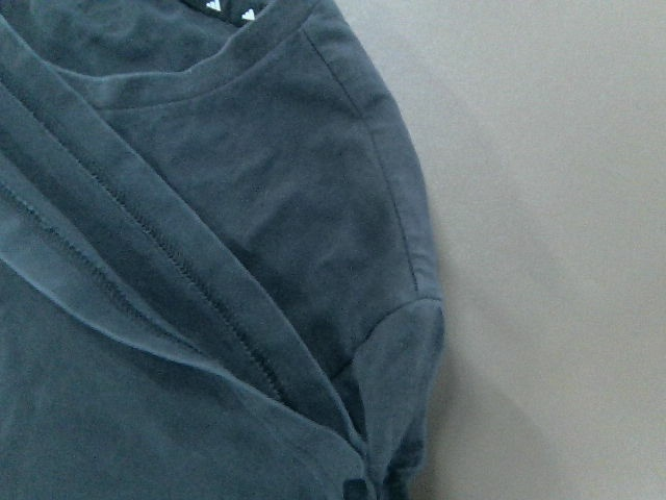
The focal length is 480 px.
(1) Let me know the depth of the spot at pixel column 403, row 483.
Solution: Approx. 16.3 cm.
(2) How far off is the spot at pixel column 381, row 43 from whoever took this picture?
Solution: Approx. 20.7 cm.
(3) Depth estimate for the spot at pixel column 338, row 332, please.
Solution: Approx. 18.6 cm.
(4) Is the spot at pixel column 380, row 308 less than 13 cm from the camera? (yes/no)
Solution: No.
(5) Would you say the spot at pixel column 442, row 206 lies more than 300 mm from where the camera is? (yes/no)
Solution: No.
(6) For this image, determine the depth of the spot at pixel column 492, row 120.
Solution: Approx. 19.6 cm.
